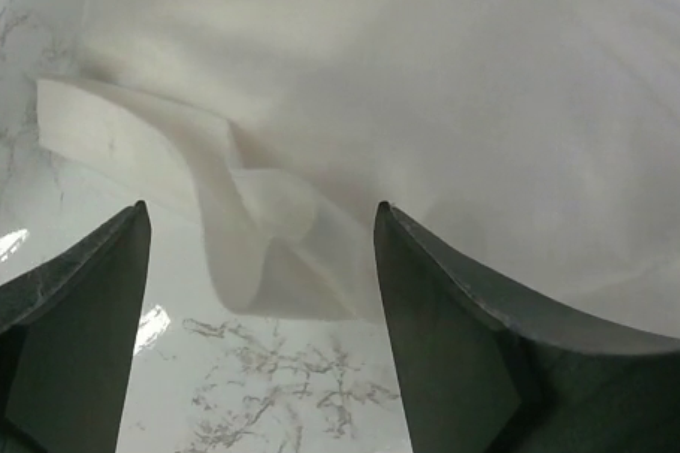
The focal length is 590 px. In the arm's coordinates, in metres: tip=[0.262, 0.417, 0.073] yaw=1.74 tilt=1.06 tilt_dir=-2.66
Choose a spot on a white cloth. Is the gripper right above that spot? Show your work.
White cloth: at (455, 2)
Spot straight below the gripper: (321, 220)
Gap right in the image ~ 0.041 m
Gap up in the image ~ 0.069 m
Image right, in the arm's axes = (cos(yaw), sin(yaw)) = (cos(1.74), sin(1.74)) = (-0.168, 0.986)
Image up, in the arm's axes = (-sin(yaw), cos(yaw)) = (-0.986, -0.168)
Move = gap right * image right + gap up * image up = 0.041 * (-0.168, 0.986) + 0.069 * (-0.986, -0.168) = (-0.075, 0.029) m
Target = tip + move = (0.262, 0.417) + (-0.075, 0.029) = (0.187, 0.446) m
Distance to move = sqrt((-0.075)**2 + 0.029**2) = 0.080 m
Lined up (within 0.02 m)? 0.080 >= 0.02, so no
